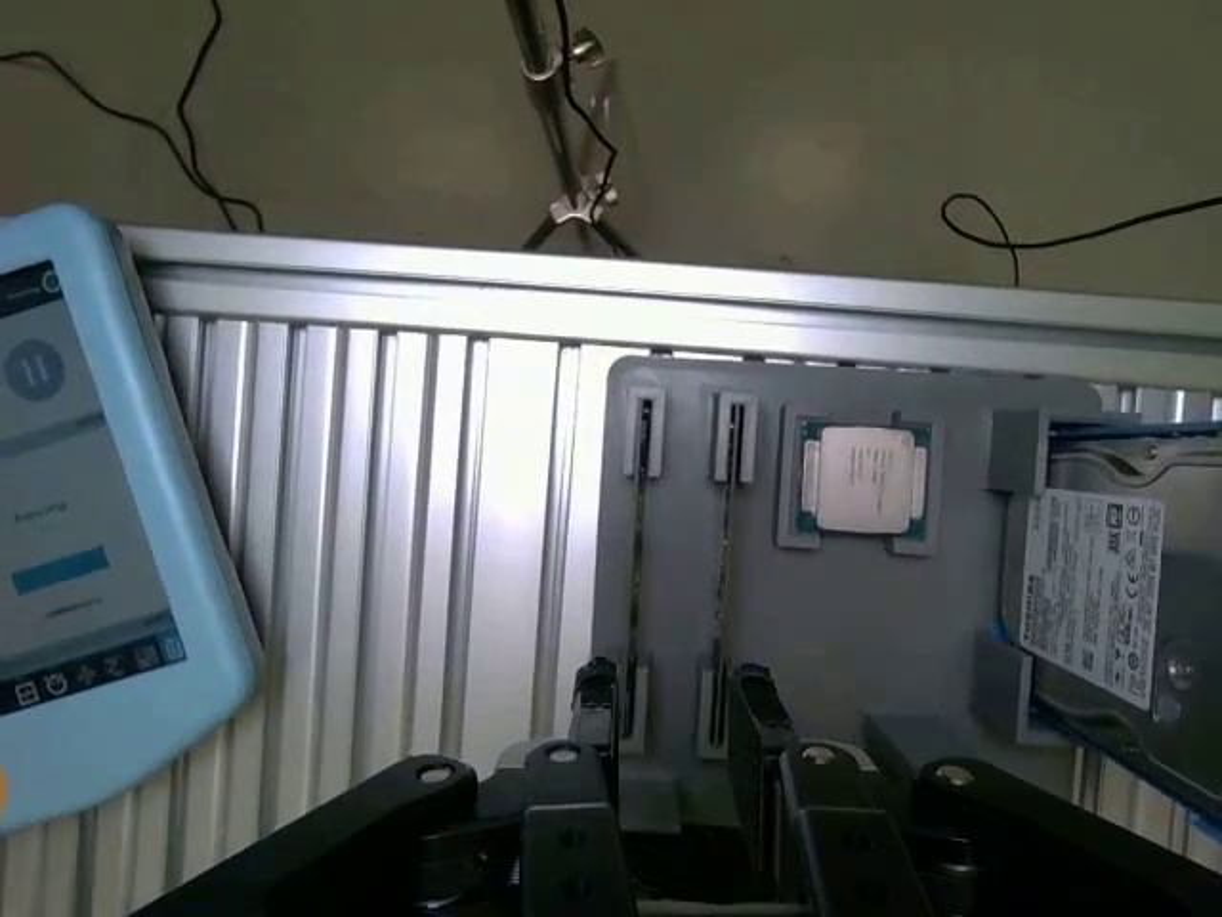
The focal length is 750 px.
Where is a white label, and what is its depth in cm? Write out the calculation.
Pixel: (1093, 562)
Endpoints: (1084, 676), (1097, 495)
Apparent span = sqrt((1097 - 1084)^2 + (676 - 495)^2) = 181 px
True span: about 6.0 cm
Depth = focal length * true span / apparent span = 750 * 6.0 / 181 = 24.9 cm
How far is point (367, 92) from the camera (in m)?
1.176
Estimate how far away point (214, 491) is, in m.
0.328
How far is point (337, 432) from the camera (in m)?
0.328
